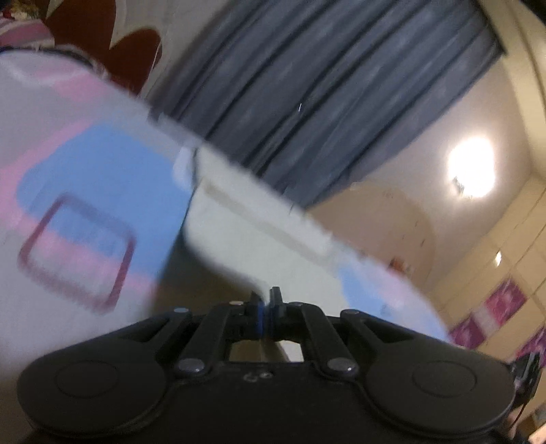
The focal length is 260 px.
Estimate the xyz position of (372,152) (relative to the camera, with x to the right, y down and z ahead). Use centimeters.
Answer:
(66.5, -51.8, 146.3)

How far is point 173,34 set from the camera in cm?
102.5

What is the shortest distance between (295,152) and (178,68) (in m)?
0.857

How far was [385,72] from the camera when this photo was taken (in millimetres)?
1238

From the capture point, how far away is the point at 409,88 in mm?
1299

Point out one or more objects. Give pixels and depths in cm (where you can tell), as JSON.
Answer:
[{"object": "small white garment", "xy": [239, 219]}, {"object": "bright lamp", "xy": [473, 169], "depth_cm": 176.1}]

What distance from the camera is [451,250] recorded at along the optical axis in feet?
7.258

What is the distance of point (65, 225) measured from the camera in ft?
0.530

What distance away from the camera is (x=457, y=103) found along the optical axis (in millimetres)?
1403

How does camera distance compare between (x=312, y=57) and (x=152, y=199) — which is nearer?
(x=152, y=199)

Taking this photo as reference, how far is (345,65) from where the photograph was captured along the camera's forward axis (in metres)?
1.226

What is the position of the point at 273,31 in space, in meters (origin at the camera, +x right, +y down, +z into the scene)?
(0.026, -1.098, 1.058)

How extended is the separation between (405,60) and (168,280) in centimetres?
182.4

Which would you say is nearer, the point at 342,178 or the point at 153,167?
the point at 153,167

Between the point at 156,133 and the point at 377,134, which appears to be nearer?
the point at 156,133

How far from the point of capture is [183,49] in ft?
3.581

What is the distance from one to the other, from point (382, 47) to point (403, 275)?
199.0 cm

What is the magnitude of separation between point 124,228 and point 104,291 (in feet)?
0.249
